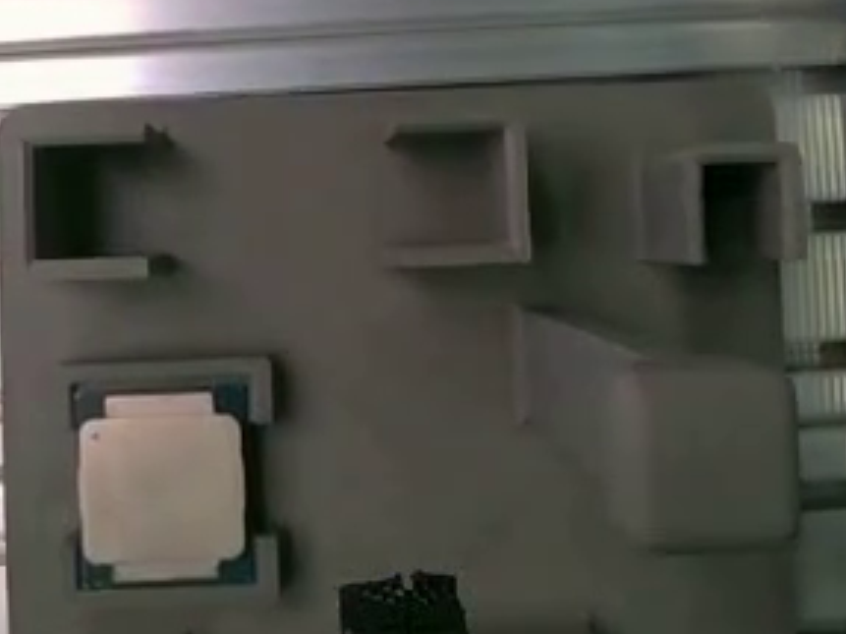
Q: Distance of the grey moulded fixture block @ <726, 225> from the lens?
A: 31.5 cm, roughly.
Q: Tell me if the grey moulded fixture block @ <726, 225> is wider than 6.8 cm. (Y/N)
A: N.
